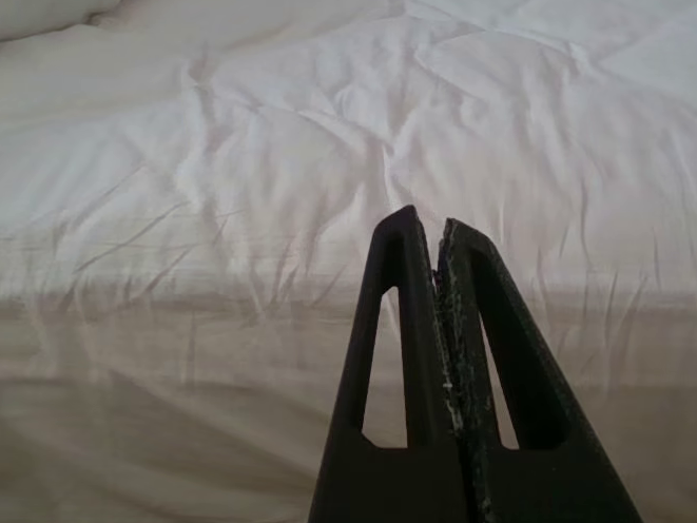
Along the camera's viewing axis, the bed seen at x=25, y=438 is 460 millimetres out.
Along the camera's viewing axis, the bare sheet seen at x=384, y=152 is 442 millimetres out.
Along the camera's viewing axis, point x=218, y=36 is 588 millimetres out.
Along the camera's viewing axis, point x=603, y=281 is 372 millimetres out.
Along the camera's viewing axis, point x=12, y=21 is 575 millimetres out.
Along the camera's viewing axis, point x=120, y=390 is 430 millimetres out.
